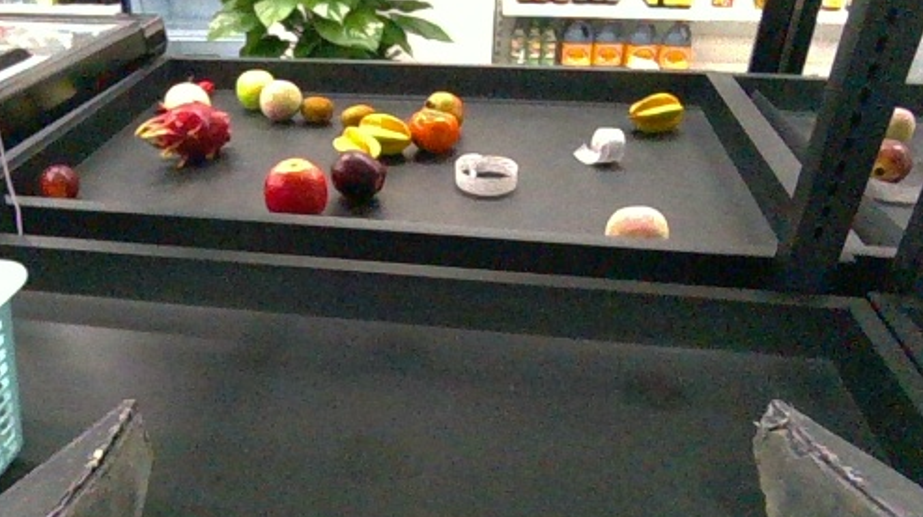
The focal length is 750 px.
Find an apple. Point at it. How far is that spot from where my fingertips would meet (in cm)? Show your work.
Where the fingertips would meet: at (433, 418), depth ≈ 10.0 cm
Apple: at (296, 185), depth ≈ 107.2 cm
Forward = object depth - fingertip depth = 107.2 - 10.0 = 97.2 cm
Right of the fingertips ≈ -12.1 cm
Down from the fingertips ≈ -11.8 cm
Total distance = √(forward² + right² + down²) = √(97.2² + (-12.1)² + (-11.8)²) = 98.7 cm
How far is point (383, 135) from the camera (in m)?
1.278
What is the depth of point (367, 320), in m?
0.870
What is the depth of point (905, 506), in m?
0.076
